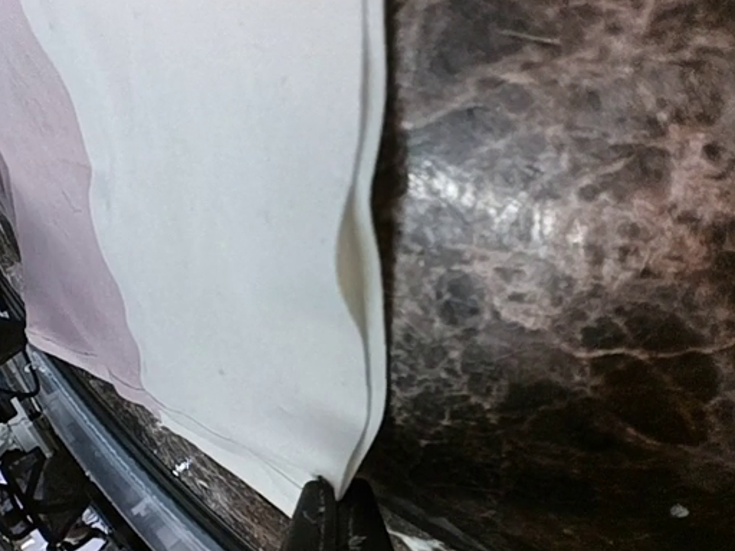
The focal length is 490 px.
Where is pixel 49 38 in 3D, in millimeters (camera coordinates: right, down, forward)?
(-72, -55, 88)

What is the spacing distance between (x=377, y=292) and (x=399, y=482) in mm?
42

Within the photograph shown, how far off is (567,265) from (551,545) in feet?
0.167

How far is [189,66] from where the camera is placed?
6.5 centimetres

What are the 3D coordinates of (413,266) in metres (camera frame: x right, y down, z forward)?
(0.006, -0.001, 0.062)

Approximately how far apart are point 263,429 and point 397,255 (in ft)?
0.209

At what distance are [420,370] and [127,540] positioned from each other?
2.806 ft

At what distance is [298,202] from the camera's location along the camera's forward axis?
65 millimetres

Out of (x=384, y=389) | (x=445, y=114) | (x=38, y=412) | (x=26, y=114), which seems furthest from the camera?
(x=38, y=412)

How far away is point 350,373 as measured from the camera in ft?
0.253

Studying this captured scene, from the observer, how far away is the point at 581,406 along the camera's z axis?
0.055m

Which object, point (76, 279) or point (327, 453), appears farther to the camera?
point (76, 279)

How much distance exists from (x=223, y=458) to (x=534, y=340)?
112 mm

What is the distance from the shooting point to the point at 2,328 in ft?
0.641

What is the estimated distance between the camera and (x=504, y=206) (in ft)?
0.163

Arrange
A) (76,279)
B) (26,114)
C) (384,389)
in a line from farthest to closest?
(76,279) > (26,114) > (384,389)

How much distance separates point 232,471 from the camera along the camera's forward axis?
137 mm

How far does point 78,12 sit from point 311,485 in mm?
102

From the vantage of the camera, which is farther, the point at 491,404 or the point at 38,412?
the point at 38,412

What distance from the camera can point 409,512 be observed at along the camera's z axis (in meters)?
0.091

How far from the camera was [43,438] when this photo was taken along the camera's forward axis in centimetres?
114.0

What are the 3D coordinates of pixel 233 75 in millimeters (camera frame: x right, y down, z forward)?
(-18, -27, 61)

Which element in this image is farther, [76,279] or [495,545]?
[76,279]
